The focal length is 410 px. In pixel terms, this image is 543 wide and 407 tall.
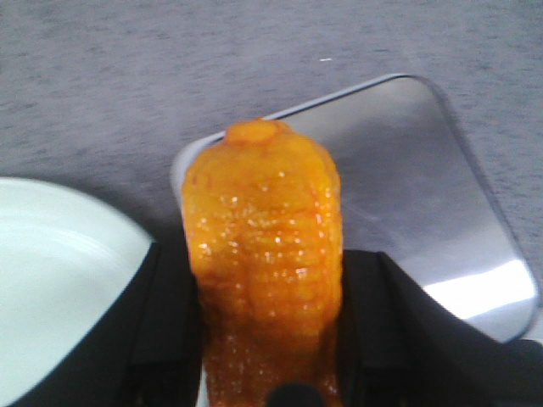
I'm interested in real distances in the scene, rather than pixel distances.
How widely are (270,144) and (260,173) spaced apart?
0.035 feet

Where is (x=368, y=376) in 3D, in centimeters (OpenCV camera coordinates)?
(1.8, 3.6, 7.8)

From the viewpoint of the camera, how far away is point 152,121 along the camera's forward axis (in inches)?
9.19

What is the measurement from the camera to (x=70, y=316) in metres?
0.197

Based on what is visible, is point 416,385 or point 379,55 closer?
point 416,385

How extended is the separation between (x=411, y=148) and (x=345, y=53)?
0.087m

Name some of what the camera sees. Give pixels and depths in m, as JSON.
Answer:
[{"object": "corn", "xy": [265, 255], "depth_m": 0.092}, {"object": "pale plate", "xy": [59, 281], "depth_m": 0.199}]

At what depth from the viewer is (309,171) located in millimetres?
96

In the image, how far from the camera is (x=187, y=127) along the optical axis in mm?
235

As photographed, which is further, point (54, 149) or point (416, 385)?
point (54, 149)

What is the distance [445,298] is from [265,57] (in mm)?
167

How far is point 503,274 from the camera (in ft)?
0.639

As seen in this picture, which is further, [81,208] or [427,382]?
[81,208]

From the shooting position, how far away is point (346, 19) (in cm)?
26.9

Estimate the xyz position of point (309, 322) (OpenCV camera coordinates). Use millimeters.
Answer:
(8, 31, 94)

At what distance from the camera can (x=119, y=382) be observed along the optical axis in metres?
0.068

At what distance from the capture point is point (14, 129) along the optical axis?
223 millimetres
